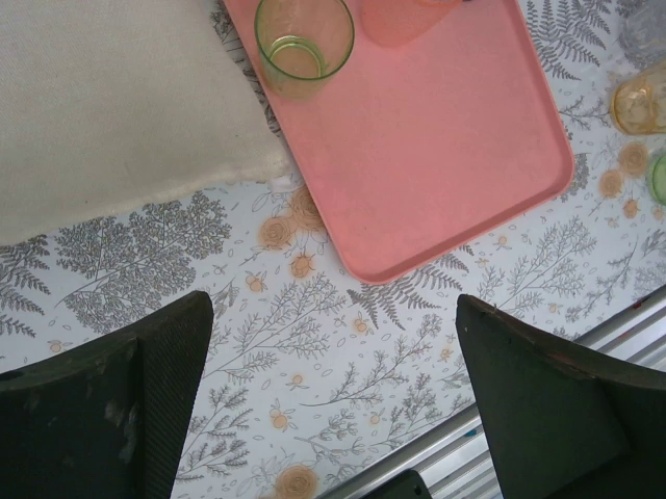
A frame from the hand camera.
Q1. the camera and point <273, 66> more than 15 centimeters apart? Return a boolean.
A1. True

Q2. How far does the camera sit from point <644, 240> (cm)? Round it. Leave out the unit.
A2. 46

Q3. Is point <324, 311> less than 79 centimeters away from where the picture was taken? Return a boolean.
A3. True

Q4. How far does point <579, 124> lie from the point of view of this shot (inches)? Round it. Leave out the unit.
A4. 17

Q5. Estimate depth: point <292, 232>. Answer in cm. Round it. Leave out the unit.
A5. 38

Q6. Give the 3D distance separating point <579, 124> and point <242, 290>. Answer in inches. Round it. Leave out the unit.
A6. 15

